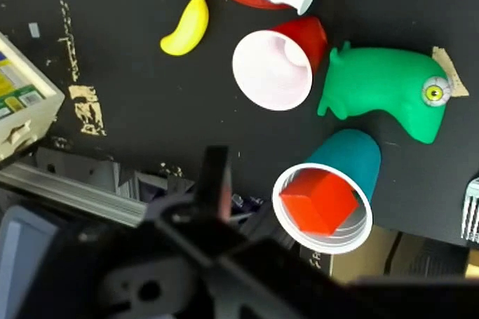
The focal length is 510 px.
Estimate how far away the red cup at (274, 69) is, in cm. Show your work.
Physical size ≈ 8.9 cm
Edges: (236, 81), (325, 55)
Size in pixels = √((325 − 236)² + (81 − 55)²) = 93 px
Depth = focal length × physical size ÷ size in pixels = 510 × 8.9 ÷ 93 = 48.8 cm
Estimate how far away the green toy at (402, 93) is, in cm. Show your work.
Physical size ≈ 11.1 cm
Edges: (327, 73), (444, 104)
Size in pixels = √((444 − 327)² + (104 − 73)²) = 121 px
Depth = focal length × physical size ÷ size in pixels = 510 × 11.1 ÷ 121 = 46.8 cm
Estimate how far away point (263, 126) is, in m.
0.619
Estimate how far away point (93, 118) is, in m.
0.728
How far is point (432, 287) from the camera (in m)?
0.095
